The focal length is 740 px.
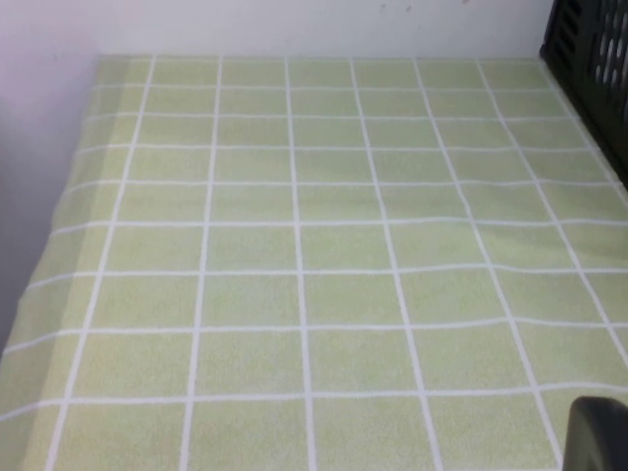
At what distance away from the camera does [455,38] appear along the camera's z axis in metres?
0.585

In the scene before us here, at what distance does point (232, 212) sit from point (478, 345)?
0.155m

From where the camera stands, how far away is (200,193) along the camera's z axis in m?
0.428

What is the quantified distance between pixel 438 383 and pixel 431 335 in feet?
0.096

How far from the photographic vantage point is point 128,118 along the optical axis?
0.495 meters

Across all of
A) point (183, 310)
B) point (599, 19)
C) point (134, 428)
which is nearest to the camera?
point (134, 428)

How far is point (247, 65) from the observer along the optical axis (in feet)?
1.859

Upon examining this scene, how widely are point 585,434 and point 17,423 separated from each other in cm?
25.0

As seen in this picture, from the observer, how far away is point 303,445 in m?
0.291

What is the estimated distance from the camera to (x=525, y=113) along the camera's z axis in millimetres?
526

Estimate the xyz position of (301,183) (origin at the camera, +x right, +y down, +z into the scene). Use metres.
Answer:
(-0.008, -0.031, 0.442)

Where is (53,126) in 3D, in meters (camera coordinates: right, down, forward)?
(-0.205, -0.085, 0.604)

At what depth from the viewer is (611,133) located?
47.5 cm

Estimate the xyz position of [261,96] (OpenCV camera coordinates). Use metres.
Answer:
(-0.036, -0.098, 0.529)

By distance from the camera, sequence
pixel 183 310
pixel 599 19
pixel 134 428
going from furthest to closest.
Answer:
1. pixel 599 19
2. pixel 183 310
3. pixel 134 428

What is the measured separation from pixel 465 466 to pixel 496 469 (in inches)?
0.47

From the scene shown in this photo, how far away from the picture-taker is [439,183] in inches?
17.70

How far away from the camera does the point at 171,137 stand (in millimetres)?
477

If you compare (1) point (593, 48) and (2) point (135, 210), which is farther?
(1) point (593, 48)

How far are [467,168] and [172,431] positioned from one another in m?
0.257

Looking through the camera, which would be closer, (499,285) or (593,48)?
(499,285)

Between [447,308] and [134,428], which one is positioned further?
[447,308]

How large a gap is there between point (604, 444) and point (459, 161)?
38.9 centimetres
